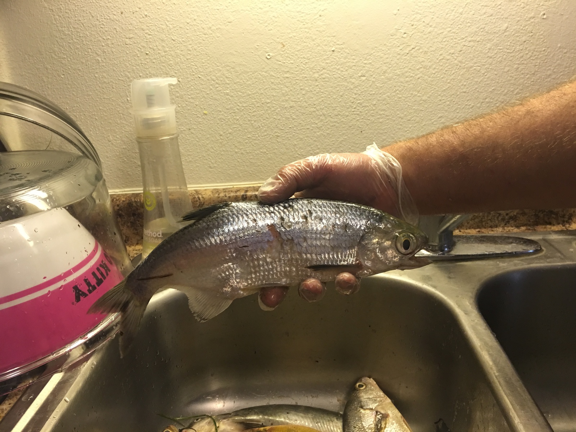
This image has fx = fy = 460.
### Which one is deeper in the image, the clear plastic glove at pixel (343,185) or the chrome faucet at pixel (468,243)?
Comparing the chrome faucet at pixel (468,243) with the clear plastic glove at pixel (343,185), the object at greater depth is the chrome faucet.

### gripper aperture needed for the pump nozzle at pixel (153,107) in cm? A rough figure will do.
The width across the pump nozzle at pixel (153,107) works out to 5 centimetres.

